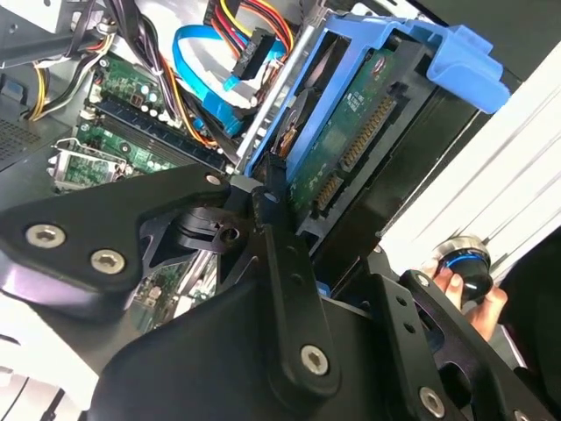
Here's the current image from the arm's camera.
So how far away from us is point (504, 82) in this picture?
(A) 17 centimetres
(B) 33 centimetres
(A)
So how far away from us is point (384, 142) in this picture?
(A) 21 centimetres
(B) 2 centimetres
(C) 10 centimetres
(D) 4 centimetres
(C)
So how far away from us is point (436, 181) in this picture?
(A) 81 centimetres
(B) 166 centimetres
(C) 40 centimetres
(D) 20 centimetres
(C)
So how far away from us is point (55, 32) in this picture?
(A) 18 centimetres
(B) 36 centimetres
(A)
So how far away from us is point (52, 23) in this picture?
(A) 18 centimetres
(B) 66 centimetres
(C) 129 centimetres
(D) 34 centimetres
(A)
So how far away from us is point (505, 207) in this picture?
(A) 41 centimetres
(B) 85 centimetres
(A)
